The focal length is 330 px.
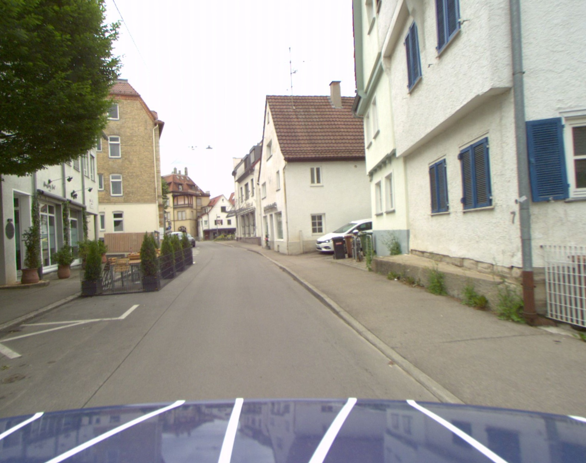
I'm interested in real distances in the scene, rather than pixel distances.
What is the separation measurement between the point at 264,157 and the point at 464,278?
18.2 metres

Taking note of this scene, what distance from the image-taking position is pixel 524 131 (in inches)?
188

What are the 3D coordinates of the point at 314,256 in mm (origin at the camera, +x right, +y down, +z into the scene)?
(911, 1292, 17354)

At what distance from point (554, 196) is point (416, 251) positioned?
4542mm

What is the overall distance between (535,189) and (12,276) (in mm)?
12033

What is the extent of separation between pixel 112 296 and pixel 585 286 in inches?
362

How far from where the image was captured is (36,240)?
8588 millimetres

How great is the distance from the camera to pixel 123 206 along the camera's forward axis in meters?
27.5

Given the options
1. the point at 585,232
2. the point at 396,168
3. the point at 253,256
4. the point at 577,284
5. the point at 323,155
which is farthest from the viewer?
the point at 253,256

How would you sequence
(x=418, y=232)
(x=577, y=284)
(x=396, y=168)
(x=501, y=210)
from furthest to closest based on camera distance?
(x=396, y=168)
(x=418, y=232)
(x=501, y=210)
(x=577, y=284)

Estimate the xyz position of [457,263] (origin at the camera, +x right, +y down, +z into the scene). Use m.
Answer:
(2.98, 0.60, 6.81)

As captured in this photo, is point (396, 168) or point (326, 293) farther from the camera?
point (396, 168)

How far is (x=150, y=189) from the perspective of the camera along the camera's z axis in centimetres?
2864

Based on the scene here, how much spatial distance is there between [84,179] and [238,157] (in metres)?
27.2

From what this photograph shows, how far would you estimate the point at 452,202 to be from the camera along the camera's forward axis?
6980mm

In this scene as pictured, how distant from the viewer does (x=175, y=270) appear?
40.2ft

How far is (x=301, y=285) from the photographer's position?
9.01 metres

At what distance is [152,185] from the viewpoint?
28.7 meters

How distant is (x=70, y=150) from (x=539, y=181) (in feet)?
26.6

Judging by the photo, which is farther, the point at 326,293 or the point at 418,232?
the point at 418,232

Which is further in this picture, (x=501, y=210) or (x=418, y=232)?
(x=418, y=232)

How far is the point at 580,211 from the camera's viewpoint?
4.96 meters

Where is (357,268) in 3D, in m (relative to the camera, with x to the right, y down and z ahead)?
(2.02, 1.23, 11.57)
